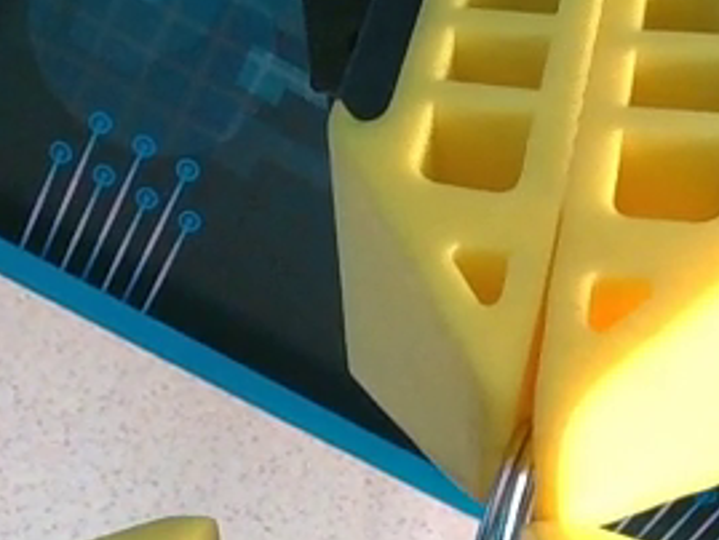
How far is the spot at (x=81, y=118) from where the picture was taken?
=> 76.6 cm
How far is the spot at (x=624, y=167) from where the picture was taken?
=> 10.1 cm
How far is the spot at (x=372, y=487) from where the picture was taken?
=> 80.2 cm
How far is the spot at (x=175, y=429) from where the picture was taken?
=> 75.1 cm
